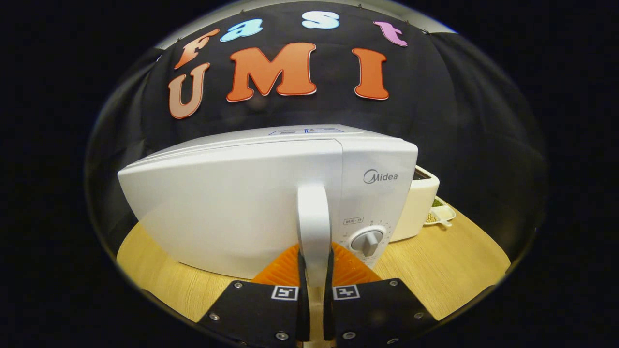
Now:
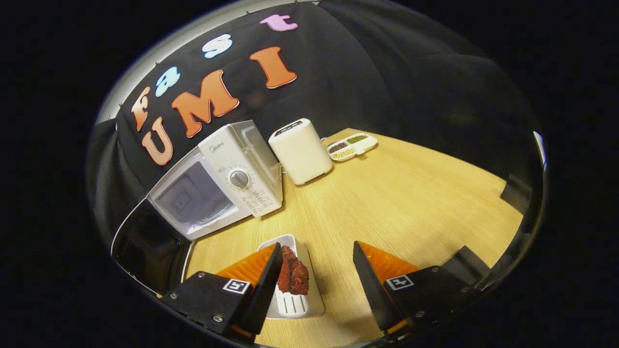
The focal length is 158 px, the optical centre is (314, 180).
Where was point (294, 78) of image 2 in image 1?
[385, 98]
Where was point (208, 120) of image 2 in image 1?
[265, 92]
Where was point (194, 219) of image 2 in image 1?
hidden
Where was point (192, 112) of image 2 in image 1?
[251, 74]
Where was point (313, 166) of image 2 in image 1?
[414, 226]
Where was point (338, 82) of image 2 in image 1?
[420, 124]
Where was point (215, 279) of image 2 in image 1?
on the gripper
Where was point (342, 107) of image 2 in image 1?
hidden
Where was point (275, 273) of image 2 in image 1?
on the gripper
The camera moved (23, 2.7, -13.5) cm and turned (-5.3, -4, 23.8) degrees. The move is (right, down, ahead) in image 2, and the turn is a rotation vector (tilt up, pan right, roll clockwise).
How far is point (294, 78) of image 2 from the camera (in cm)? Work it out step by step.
Match in image 1: (385, 98)
Lens distortion: too large to triangulate
Estimated depth ≈ 59.2 cm
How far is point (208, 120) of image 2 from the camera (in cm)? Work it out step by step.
Match in image 1: (265, 92)
Lens distortion: too large to triangulate
Estimated depth ≈ 59.6 cm
